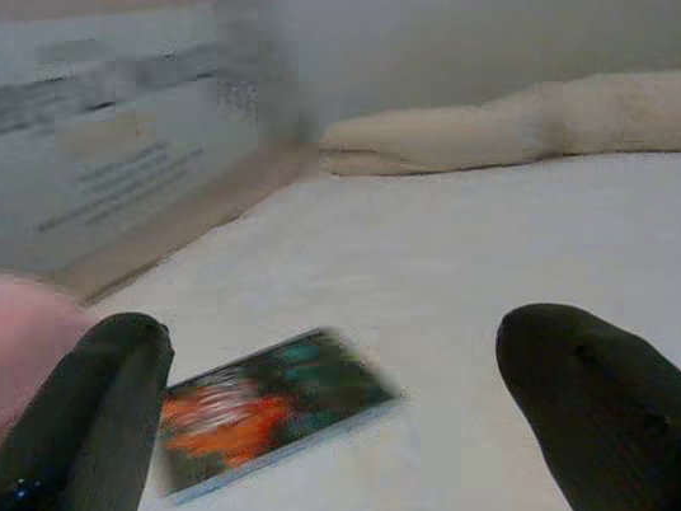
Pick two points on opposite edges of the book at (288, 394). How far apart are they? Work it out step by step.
Actual span ~ 19.2 cm
Opposite edges: (163, 451), (362, 362)
Span in the image = sqrt((362 - 163)**2 + (451 - 362)**2) = 218 px
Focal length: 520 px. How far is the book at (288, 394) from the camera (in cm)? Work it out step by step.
Distance from the camera = focal length * actual span / span in the image = 520 * 19.2 / 218 = 45.8 cm
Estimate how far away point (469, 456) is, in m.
0.367
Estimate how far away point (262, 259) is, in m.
0.781
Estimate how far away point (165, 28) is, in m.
0.960
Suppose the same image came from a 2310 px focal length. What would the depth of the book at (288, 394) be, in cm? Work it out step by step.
Distance from the camera = focal length * actual span / span in the image = 2310 * 19.2 / 218 = 203.4 cm
